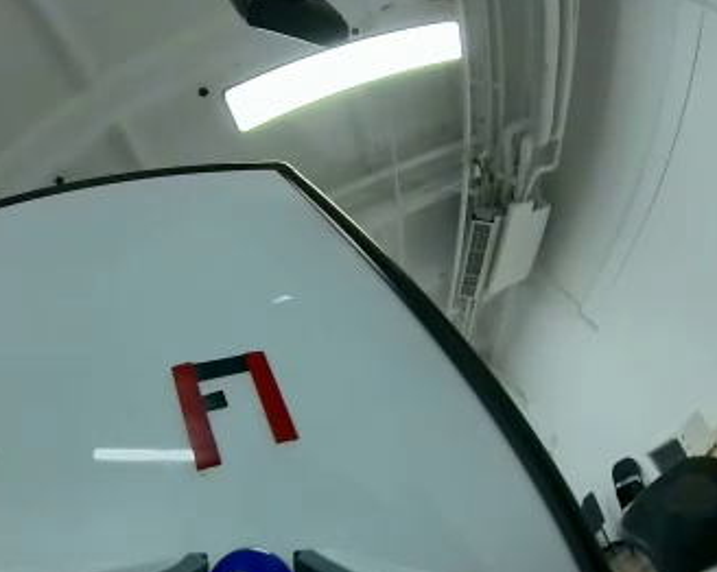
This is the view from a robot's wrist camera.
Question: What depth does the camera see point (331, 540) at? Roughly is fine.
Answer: 4 inches or so.

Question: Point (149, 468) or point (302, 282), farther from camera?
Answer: The farther one is point (302, 282).

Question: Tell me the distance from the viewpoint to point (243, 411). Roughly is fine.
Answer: Close to 5 inches.

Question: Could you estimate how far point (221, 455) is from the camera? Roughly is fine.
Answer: The camera is 4 inches from point (221, 455).

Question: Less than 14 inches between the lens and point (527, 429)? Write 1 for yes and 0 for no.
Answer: 1

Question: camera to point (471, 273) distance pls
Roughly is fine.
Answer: 122 inches.

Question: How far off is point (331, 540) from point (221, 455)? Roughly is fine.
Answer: Approximately 2 inches.

